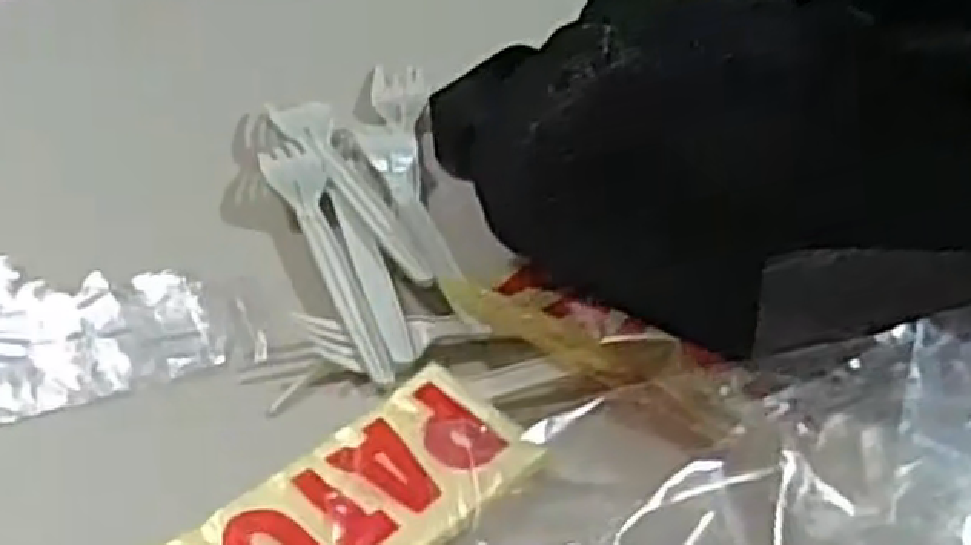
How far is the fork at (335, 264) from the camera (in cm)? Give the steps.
Opposite edges: (277, 153), (395, 381)
True size ~ 9.8 cm
Size in pixels = sqrt((395 - 277)**2 + (381 - 153)**2) = 257 px
Focal length ~ 1120 px
Depth = focal length * true size / size in pixels = 1120 * 9.8 / 257 = 42.7 cm
